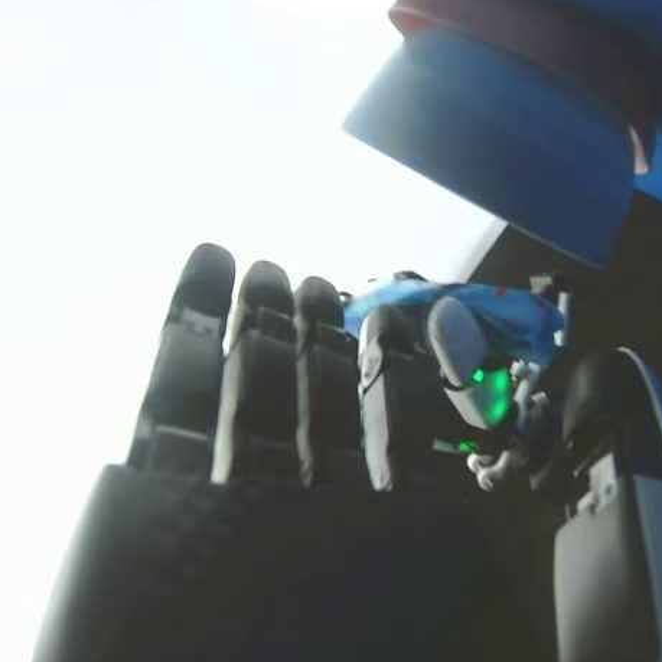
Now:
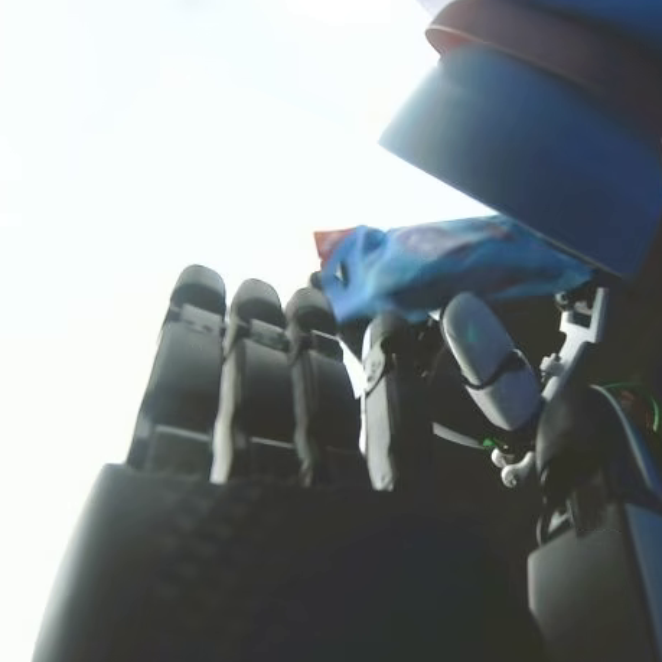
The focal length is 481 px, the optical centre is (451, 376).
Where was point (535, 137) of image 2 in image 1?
[500, 121]
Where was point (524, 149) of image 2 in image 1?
[489, 132]
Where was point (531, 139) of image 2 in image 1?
[496, 122]
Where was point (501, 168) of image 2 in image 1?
[465, 151]
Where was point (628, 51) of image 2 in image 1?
[593, 34]
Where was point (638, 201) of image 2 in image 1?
[606, 186]
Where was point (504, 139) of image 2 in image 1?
[468, 122]
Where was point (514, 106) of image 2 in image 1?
[478, 88]
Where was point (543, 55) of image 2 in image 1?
[507, 37]
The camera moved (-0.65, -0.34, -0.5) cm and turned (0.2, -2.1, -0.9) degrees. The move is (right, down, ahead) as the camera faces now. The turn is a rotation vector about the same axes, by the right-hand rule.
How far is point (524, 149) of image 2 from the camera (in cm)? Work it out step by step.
In image 1: (489, 132)
Lens distortion: small
Without the rotation = (489, 132) rotated by (-0.2, 2.1, 0.9) degrees = (511, 134)
Parallax in y = 134 - 149 = -15 px
Pixels from centre = 134 - 376 = -242 px
Depth = (focal length * move down - pixels from centre * move ahead) / parallax = (481 * (-0.34) - (-242) * (-0.5)) / (-15) = (-163.54 - 121) / (-15) = -284.54 / (-15) = 19.0 cm
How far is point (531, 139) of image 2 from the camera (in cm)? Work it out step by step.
In image 1: (496, 122)
Lens distortion: small
Without the rotation = (496, 122) rotated by (-0.2, 2.1, 0.9) degrees = (518, 124)
Parallax in y = 124 - 139 = -15 px
Pixels from centre = 124 - 376 = -252 px
Depth = (focal length * move down - pixels from centre * move ahead) / parallax = (481 * (-0.34) - (-252) * (-0.5)) / (-15) = (-163.54 - 126) / (-15) = -289.54 / (-15) = 19.3 cm
